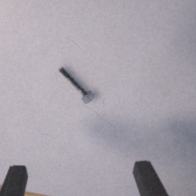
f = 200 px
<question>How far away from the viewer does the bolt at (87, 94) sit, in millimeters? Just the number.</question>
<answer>210</answer>
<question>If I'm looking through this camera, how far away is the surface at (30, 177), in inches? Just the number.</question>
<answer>10.4</answer>
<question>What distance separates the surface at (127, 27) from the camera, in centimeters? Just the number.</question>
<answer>19.4</answer>
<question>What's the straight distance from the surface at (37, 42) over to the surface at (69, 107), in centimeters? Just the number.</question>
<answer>7.9</answer>
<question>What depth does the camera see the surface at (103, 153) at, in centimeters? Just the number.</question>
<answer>25.5</answer>
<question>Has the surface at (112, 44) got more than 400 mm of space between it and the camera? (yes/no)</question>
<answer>no</answer>
